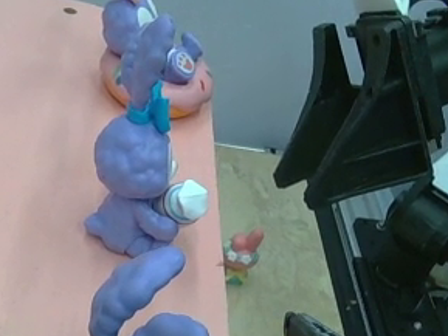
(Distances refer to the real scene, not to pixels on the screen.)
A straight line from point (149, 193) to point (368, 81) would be 0.22 m long.
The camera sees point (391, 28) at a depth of 0.38 m.
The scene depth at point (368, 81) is 0.39 m.
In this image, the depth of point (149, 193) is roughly 0.22 m.
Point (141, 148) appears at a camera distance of 0.21 m.
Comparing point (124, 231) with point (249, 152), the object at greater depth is point (249, 152).
